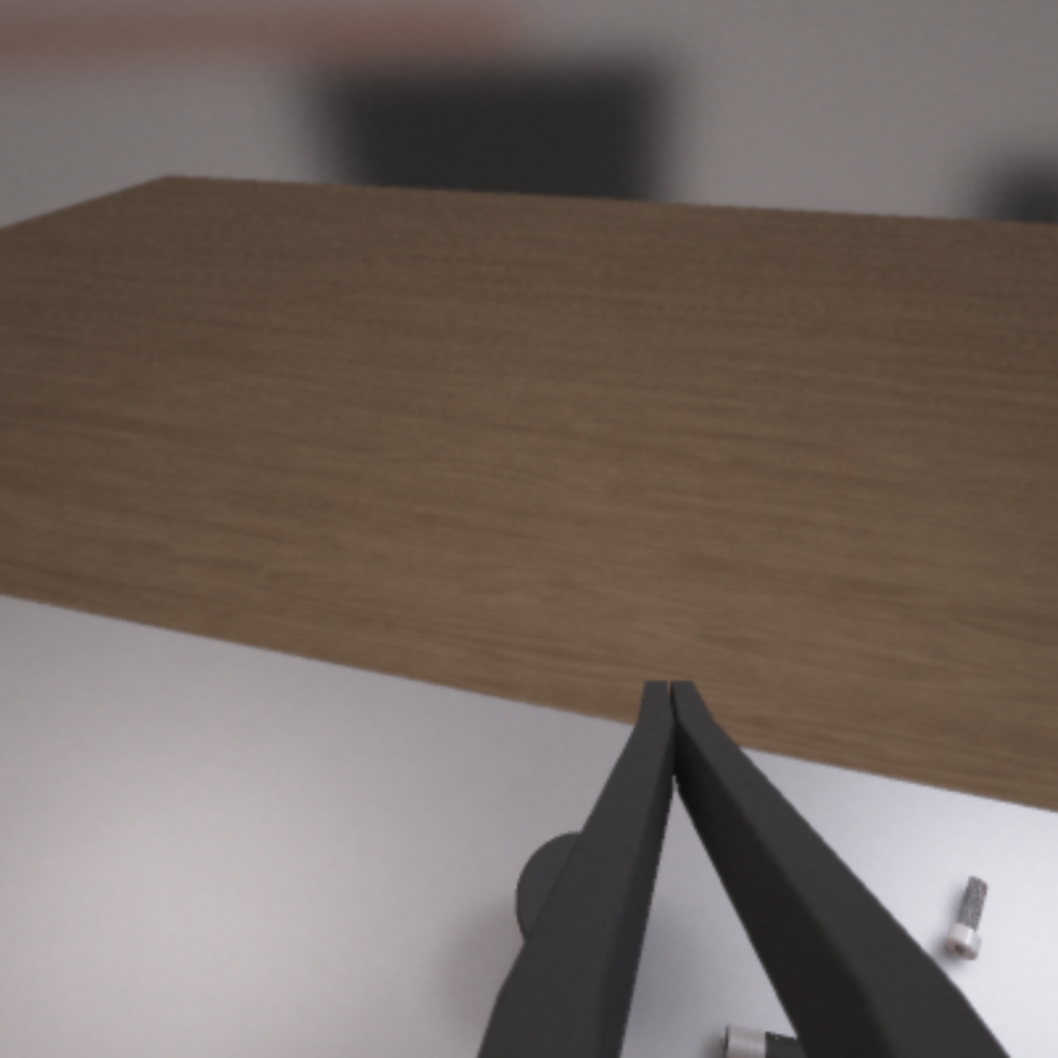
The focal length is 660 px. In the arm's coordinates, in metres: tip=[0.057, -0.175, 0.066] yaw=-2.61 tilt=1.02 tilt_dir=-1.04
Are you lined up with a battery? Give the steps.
Battery: pixel (766, 1056)
Going straight down, the gripper lands at: (655, 927)
Offset right in the picture ~ 0.028 m
Offset up in the picture ~ -0.035 m
Picture right, in the arm's axes = (cos(yaw), sin(yaw)) = (cos(-2.61), sin(-2.61)) = (-0.862, -0.507)
Picture up, in the arm's axes = (-sin(yaw), cos(yaw)) = (0.507, -0.862)
Move = offset right * picture right + offset up * picture up = 0.028 * (-0.862, -0.507) + (-0.035) * (0.507, -0.862) = (-0.042, 0.016) m
Goal = tip + move = (0.057, -0.175) + (-0.042, 0.016) = (0.015, -0.159) m
Length of the move = sqrt((-0.042)**2 + 0.016**2) = 0.045 m
Lined up (within 0.02 m)? 0.045 >= 0.02, so no
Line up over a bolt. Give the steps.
Bolt: pixel (969, 922)
Going straight down, the gripper lands at: (655, 927)
Offset right in the picture ~ 0.097 m
Offset up in the picture ~ -0.003 m
Picture right, in the arm's axes = (cos(yaw), sin(yaw)) = (cos(-2.61), sin(-2.61)) = (-0.862, -0.507)
Picture up, in the arm's axes = (-sin(yaw), cos(yaw)) = (0.507, -0.862)
Move = offset right * picture right + offset up * picture up = 0.097 * (-0.862, -0.507) + (-0.003) * (0.507, -0.862) = (-0.085, -0.047) m
Goal = tip + move = (0.057, -0.175) + (-0.085, -0.047) = (-0.028, -0.222) m
Length of the move = sqrt((-0.085)**2 + (-0.047)**2) = 0.097 m
Lined up before the move (within 0.02 m)? 0.097 >= 0.02, so no
